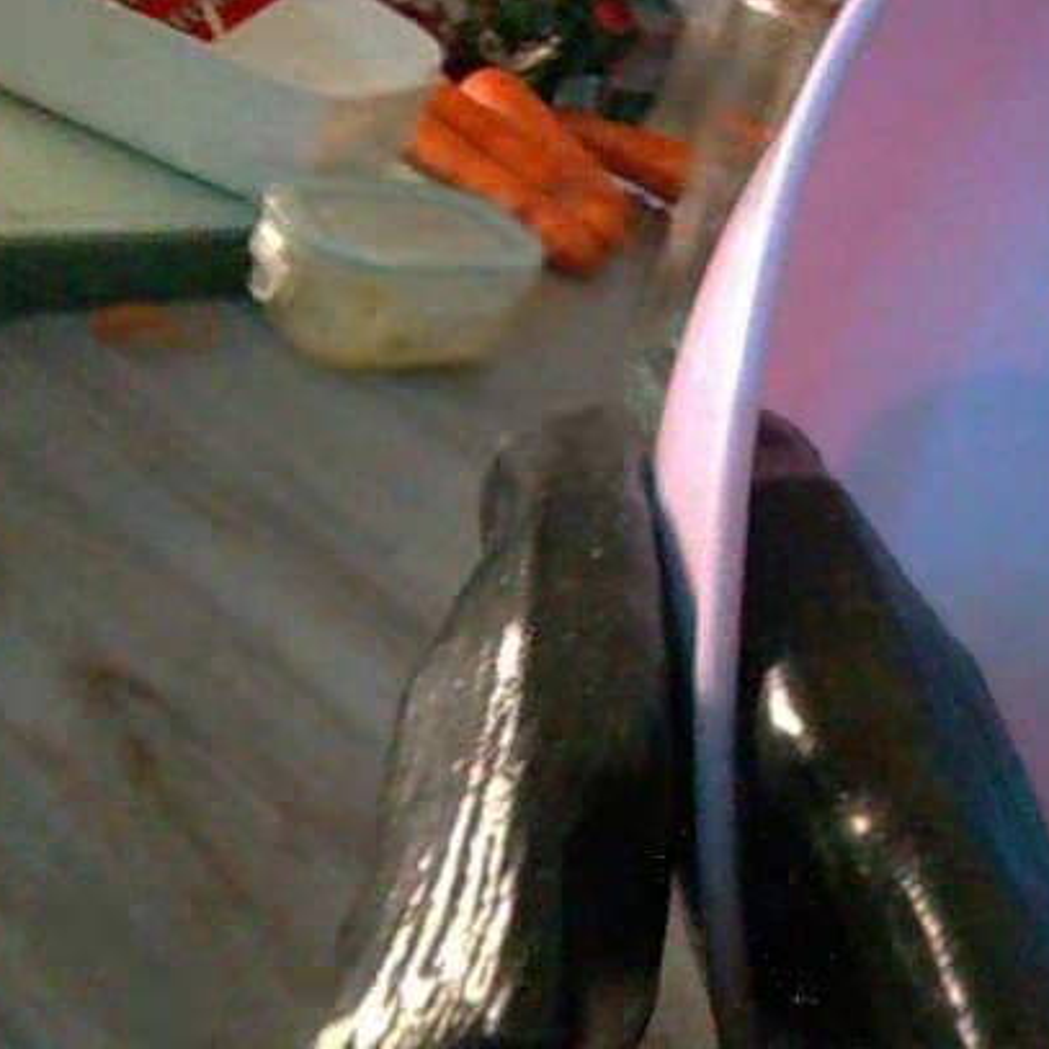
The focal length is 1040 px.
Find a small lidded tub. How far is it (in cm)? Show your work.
Position in the image: (393, 271)
Endpoints: (251, 274), (539, 274)
Span in pixels = 539 − 251 = 288 px
Physical span ≈ 9.0 cm
Distance from the camera = focal length × physical span / span in pixels = 1040 × 9.0 / 288 = 32.5 cm
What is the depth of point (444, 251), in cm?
31.7
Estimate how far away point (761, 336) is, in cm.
6.5
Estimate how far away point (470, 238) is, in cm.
32.9
